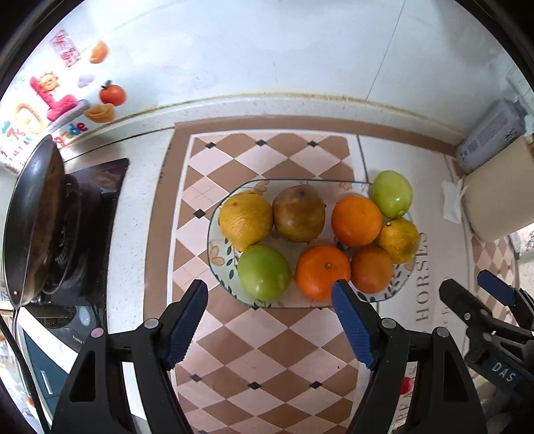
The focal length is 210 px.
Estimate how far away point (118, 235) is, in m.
0.274
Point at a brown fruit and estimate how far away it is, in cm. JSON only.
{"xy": [298, 213], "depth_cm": 20.1}
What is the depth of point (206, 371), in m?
0.220
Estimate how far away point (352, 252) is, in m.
0.239
